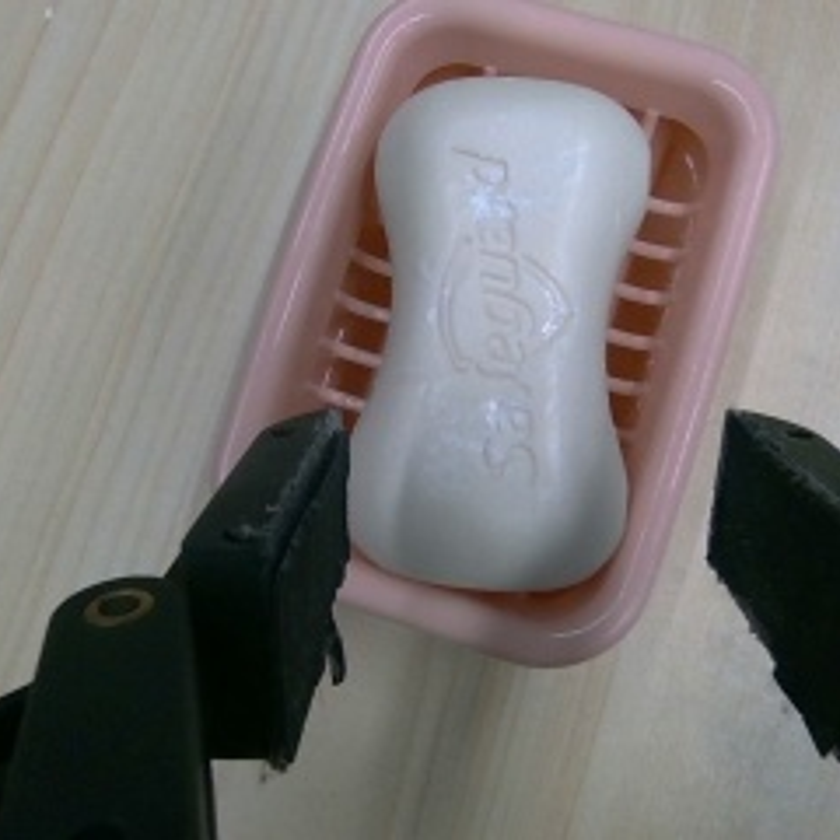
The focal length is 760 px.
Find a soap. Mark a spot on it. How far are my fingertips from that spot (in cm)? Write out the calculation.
Where the fingertips would meet: pixel (530, 470), depth ≈ 11.4 cm
Soap: pixel (505, 330), depth ≈ 12.5 cm
Forward = object depth - fingertip depth = 12.5 - 11.4 = 1.1 cm
Right of the fingertips ≈ -0.3 cm
Down from the fingertips ≈ -2.2 cm
Distance = √(forward² + right² + down²) = √(1.1² + (-0.3)² + (-2.2)²) = 2.5 cm
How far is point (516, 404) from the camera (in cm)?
12.4
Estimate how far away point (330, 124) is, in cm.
14.8
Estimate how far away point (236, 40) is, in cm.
18.3
